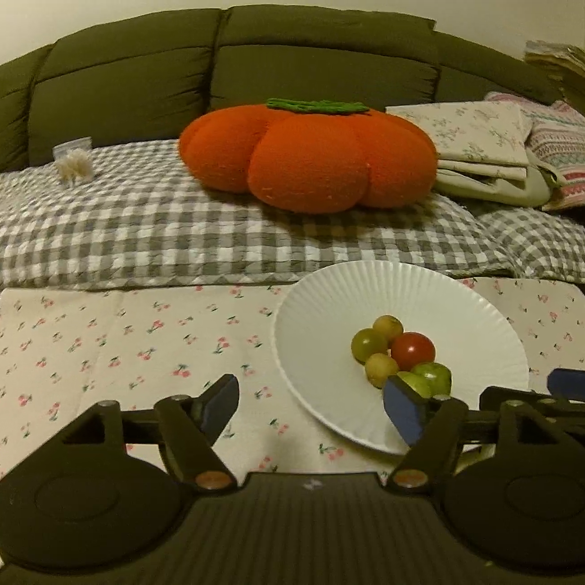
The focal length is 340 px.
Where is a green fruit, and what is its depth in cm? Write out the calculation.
Pixel: (366, 342)
Edge pixels: (351, 351), (384, 337)
Span in the image = √((384 − 351)² + (351 − 337)²) = 36 px
Physical span ≈ 2.9 cm
Distance from the camera = focal length × physical span ÷ span in the image = 340 × 2.9 ÷ 36 = 27.4 cm
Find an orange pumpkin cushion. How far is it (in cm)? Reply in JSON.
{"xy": [304, 163], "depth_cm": 31.8}
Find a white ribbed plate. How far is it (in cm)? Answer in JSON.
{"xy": [339, 299], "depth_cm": 30.5}
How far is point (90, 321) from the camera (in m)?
0.291
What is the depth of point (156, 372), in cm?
25.3
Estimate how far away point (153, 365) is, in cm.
25.9
